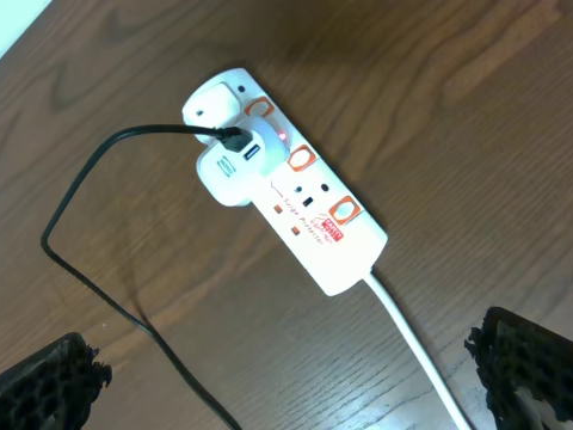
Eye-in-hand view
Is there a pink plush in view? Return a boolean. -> false
I need to know: is point <260, 98> over 200 millimeters from the camera? Return a boolean. -> true
Give a pixel on a socket, and its distance along the optical axis in mm. -> <293, 196>, 310 millimeters
